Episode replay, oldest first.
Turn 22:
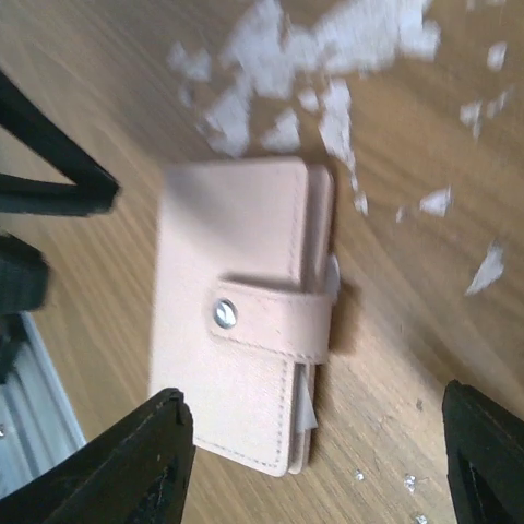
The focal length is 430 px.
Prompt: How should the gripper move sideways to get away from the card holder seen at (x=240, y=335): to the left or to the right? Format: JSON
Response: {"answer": "right"}

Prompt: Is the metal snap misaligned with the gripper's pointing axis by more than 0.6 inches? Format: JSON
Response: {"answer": true}

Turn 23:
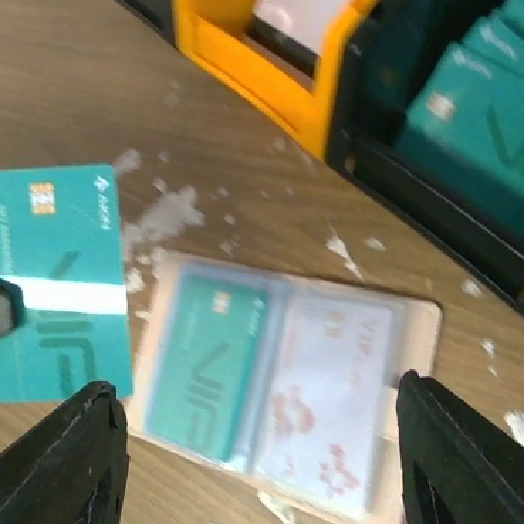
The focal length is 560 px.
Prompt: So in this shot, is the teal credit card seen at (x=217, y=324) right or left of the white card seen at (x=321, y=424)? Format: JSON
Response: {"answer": "left"}

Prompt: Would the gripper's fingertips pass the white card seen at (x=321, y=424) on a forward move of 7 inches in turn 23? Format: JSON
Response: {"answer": true}

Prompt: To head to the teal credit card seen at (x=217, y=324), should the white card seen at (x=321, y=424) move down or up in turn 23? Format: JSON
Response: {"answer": "up"}

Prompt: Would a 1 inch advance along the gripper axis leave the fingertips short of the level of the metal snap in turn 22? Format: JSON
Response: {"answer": true}

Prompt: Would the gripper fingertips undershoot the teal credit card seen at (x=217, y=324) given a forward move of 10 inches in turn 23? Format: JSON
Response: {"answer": false}

